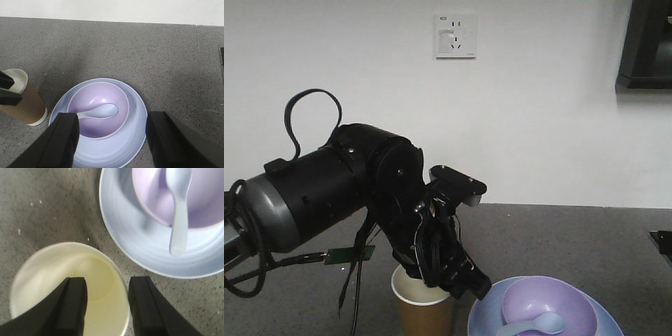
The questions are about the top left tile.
The depth at the spot at (204,154) is 7 cm.
As the crow flies, the lavender bowl at (105,92) to the spot at (122,91) is 5 cm.
From where the picture was taken, the lavender bowl at (105,92) is about 42 cm away.
